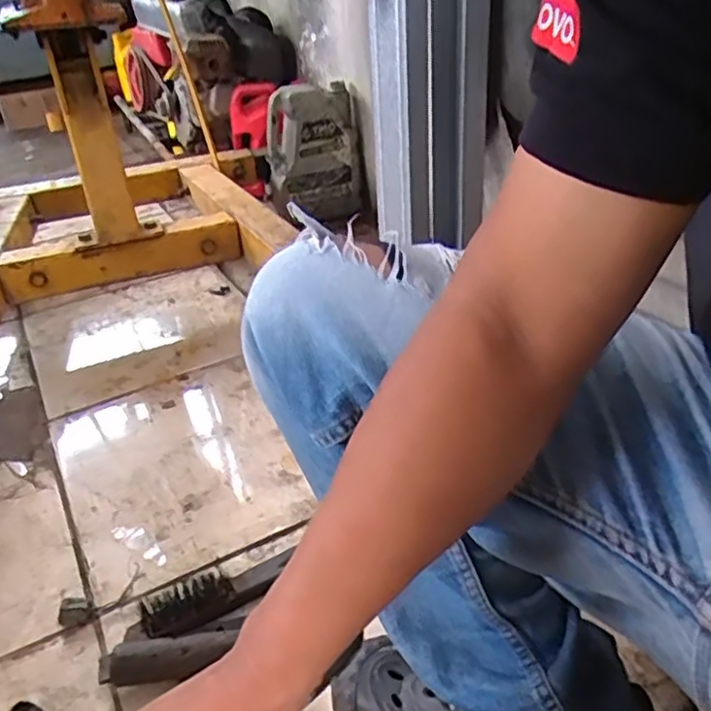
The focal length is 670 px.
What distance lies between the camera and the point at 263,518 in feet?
2.72

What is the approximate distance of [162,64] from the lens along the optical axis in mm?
2026

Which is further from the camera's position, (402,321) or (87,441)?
(87,441)

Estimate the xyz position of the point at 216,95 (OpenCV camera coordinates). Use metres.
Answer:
(-0.357, -0.665, 1.716)

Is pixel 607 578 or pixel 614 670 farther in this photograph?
pixel 614 670

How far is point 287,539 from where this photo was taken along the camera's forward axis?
797mm

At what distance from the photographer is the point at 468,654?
1.619ft

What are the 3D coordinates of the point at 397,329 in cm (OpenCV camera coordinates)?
(2.7, -1.6, 42.3)

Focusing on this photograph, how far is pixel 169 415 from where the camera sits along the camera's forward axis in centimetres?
102.5

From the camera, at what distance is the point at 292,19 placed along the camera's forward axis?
1665 mm

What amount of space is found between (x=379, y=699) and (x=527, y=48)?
1036 millimetres

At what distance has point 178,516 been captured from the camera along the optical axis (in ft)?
2.76

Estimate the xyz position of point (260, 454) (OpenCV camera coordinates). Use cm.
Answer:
(-13.2, 13.8, 93.7)

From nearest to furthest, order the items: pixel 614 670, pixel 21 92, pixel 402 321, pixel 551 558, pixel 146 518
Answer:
pixel 551 558 < pixel 402 321 < pixel 614 670 < pixel 146 518 < pixel 21 92

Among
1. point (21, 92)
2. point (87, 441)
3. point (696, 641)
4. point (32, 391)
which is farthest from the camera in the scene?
point (21, 92)

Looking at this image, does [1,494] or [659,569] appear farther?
[1,494]

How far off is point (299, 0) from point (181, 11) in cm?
28.1

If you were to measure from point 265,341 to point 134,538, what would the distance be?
0.48 metres

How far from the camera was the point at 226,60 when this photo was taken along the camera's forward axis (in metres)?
1.71

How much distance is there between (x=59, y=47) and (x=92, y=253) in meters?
0.33

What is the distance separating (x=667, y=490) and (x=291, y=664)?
0.21 metres

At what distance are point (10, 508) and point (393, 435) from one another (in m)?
0.73

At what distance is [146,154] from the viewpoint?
2311 mm
